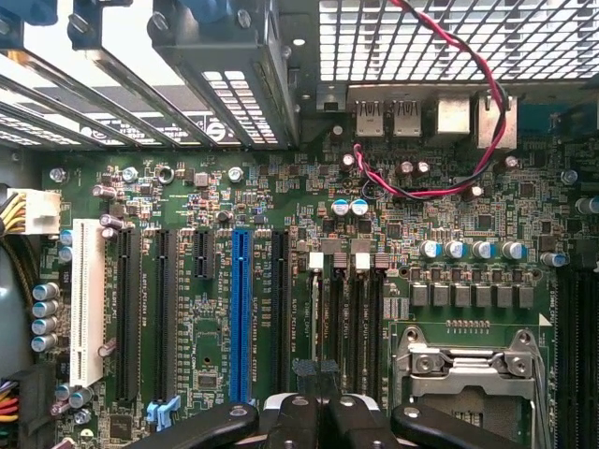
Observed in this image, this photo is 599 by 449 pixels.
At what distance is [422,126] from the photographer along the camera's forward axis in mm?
180

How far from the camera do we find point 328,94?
0.543ft

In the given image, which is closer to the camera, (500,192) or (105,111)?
(105,111)

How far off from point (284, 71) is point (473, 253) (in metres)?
0.131

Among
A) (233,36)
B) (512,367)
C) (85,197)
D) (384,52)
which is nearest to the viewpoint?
(233,36)

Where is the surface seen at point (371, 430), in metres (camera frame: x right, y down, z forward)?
(0.016, 0.046, 0.083)

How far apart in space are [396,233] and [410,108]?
0.062m

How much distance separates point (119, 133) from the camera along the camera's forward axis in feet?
0.568

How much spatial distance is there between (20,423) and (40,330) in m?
0.044

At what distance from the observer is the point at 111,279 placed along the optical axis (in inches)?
7.89

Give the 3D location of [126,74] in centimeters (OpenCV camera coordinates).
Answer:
(-5.1, -4.5, 10.7)

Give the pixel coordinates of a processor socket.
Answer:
(473,369)

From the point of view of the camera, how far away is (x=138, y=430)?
0.649ft

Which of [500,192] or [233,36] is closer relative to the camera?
[233,36]

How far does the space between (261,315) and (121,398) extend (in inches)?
3.29

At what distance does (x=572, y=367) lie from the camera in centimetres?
18.2

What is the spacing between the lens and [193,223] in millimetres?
198

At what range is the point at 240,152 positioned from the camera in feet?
0.648
